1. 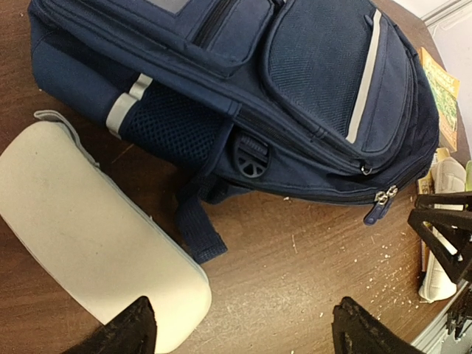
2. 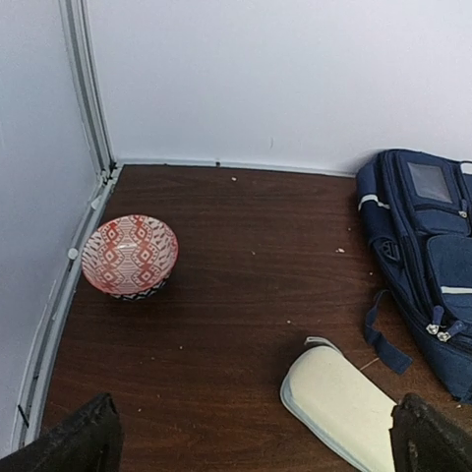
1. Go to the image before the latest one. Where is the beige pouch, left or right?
Left
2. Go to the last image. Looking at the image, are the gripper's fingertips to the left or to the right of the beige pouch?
Left
